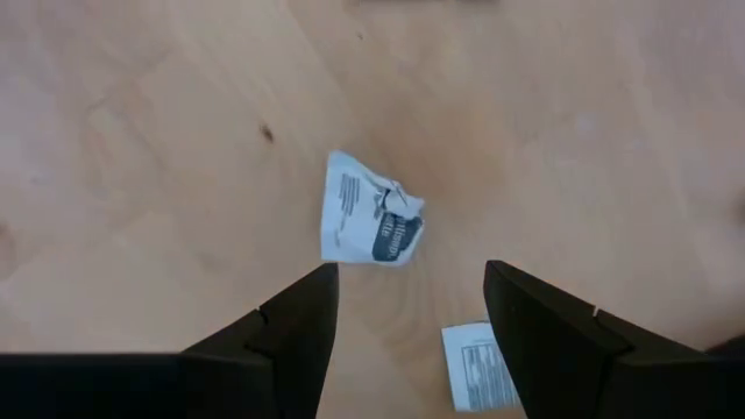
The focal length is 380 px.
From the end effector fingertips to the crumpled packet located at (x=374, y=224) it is 5 cm.
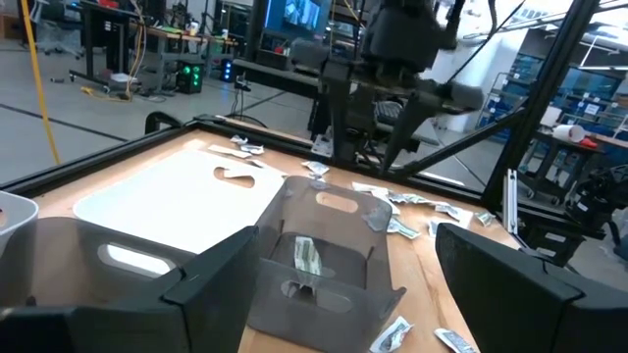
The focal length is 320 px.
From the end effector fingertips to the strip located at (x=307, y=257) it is 28 cm.
